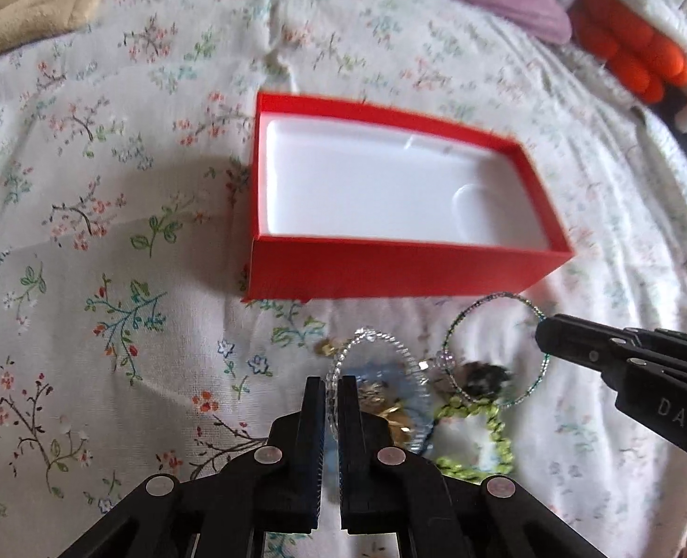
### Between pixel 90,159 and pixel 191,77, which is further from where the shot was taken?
pixel 191,77

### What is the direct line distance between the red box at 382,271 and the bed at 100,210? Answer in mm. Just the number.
159

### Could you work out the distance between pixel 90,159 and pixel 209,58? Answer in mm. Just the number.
139

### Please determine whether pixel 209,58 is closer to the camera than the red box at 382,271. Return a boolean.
False

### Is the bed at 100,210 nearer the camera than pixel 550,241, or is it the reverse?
bed at 100,210

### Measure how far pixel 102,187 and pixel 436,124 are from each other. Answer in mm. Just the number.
205

